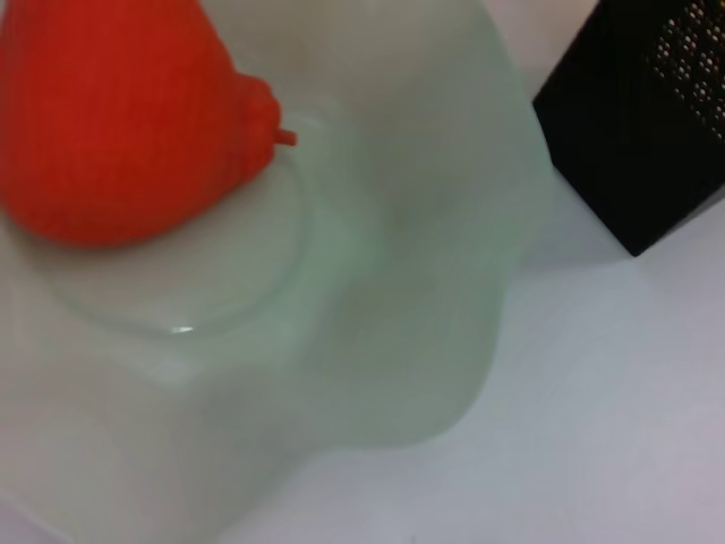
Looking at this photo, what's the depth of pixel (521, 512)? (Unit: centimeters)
22.0 cm.
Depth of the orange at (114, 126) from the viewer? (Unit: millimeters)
189 mm.
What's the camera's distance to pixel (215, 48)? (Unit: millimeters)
204 mm.
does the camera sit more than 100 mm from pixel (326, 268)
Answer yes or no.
Yes.
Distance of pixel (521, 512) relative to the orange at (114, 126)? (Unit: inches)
6.6 in.
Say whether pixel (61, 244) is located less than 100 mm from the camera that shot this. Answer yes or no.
No.
